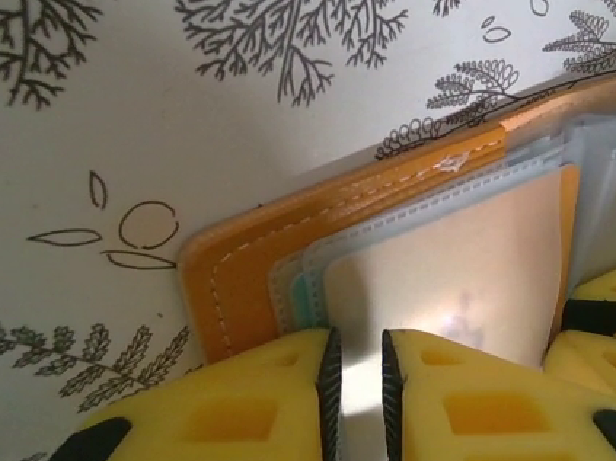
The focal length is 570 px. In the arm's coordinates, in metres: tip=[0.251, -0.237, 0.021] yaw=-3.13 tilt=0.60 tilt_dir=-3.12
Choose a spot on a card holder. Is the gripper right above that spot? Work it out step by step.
Card holder: pixel (227, 261)
Going straight down, the gripper lands at: (352, 343)
Gap right in the picture ~ -0.018 m
Gap up in the picture ~ 0.023 m
Picture right, in the arm's axes = (cos(yaw), sin(yaw)) = (cos(-3.13), sin(-3.13)) = (-1.000, -0.012)
Picture up, in the arm's axes = (-sin(yaw), cos(yaw)) = (0.012, -1.000)
Move = gap right * picture right + gap up * picture up = -0.018 * (-1.000, -0.012) + 0.023 * (0.012, -1.000) = (0.018, -0.023) m
New position = tip + move = (0.251, -0.237) + (0.018, -0.023) = (0.269, -0.260) m
Length of the move = sqrt(0.018**2 + (-0.023)**2) = 0.029 m
Lined up (within 0.02 m)? 0.029 >= 0.02, so no
